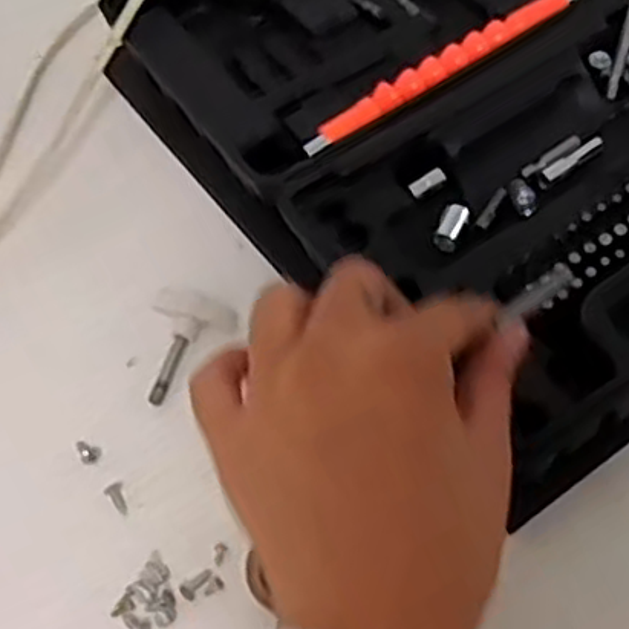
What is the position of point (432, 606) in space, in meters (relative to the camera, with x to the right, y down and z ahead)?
(0.030, 0.075, 0.229)

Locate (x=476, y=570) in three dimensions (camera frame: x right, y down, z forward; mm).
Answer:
(43, 68, 237)

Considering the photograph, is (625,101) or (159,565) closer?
(159,565)

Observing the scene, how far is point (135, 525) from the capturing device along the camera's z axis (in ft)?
1.20

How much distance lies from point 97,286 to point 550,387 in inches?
8.23

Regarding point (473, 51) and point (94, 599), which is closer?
point (94, 599)

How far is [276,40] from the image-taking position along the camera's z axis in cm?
47.6

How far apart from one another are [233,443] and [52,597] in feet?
0.44

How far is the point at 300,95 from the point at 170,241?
3.71 inches

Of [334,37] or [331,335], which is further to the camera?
[334,37]

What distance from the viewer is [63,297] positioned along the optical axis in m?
0.43

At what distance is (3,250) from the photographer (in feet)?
1.48

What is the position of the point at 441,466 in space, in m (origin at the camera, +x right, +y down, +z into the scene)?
(0.033, 0.040, 0.237)

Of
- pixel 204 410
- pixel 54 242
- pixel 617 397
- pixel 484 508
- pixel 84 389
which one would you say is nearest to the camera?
pixel 484 508

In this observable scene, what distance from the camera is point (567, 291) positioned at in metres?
0.34

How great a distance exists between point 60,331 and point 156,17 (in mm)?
164

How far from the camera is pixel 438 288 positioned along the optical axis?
0.37 m

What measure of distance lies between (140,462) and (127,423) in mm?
20

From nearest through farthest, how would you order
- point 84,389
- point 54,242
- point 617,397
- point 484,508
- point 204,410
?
point 484,508
point 204,410
point 617,397
point 84,389
point 54,242

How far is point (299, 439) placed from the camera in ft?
0.80

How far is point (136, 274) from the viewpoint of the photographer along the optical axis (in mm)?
434

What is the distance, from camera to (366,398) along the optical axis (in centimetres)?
23.9

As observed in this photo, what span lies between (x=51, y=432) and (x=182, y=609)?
97 millimetres
